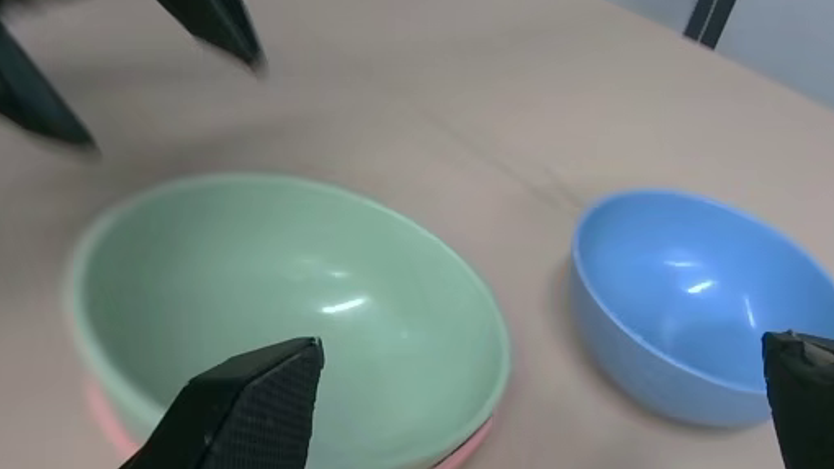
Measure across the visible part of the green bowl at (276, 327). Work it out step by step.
Physical span ≈ 14.0 cm
Endpoints: (74, 254), (493, 406)
Apparent span = √((493 − 74)² + (406 − 254)²) = 446 px
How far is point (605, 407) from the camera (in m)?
0.285
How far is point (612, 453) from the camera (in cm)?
26.8
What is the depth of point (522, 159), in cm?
42.6
